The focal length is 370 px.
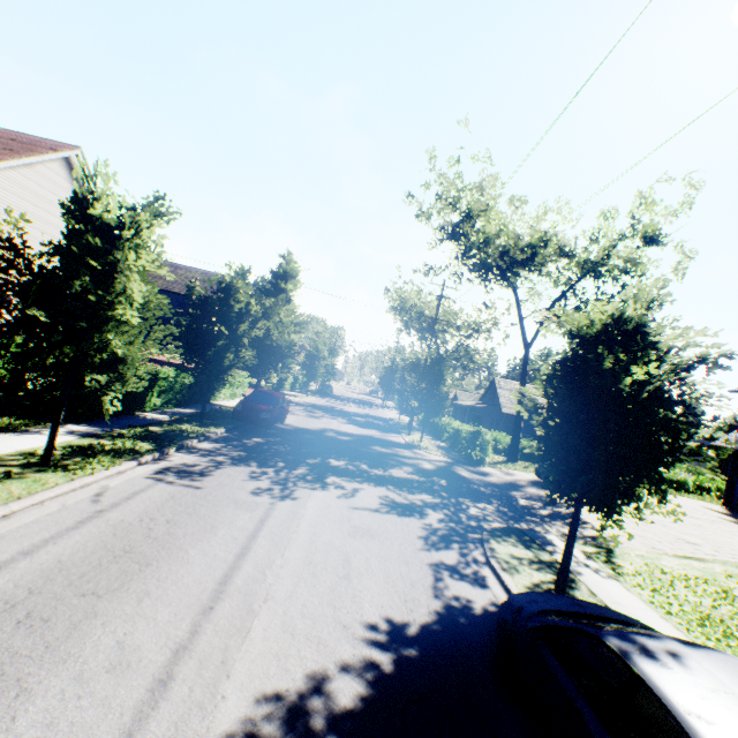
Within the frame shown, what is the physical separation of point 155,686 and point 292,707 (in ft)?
4.49

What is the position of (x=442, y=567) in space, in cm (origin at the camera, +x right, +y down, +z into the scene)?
(152, 412, 765)

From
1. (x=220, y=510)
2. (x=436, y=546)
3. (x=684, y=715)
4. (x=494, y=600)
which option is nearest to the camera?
(x=684, y=715)

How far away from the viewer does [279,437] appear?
16672 millimetres

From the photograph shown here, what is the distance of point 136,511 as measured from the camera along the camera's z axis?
276 inches

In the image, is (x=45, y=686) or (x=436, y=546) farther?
(x=436, y=546)

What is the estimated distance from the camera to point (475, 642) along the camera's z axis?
5480mm

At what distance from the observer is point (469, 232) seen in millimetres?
30734

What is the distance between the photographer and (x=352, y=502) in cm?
1029

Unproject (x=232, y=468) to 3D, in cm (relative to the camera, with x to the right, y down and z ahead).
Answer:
(-400, 292, 1081)

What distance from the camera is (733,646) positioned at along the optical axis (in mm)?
7176

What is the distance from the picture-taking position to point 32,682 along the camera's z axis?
11.2ft

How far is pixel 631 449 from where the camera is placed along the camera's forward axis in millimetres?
6012

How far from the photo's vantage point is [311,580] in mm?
6066

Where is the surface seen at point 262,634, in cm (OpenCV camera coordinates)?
(-134, 334, 464)

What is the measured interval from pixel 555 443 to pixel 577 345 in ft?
6.98

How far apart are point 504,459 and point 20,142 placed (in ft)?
116

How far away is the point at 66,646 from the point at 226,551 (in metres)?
2.60

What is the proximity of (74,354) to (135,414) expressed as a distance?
25.7 ft

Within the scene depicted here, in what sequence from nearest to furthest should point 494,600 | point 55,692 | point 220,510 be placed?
1. point 55,692
2. point 494,600
3. point 220,510

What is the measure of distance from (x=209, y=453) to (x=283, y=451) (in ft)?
10.1

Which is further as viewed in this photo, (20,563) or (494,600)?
(494,600)

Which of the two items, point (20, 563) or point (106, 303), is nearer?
point (20, 563)
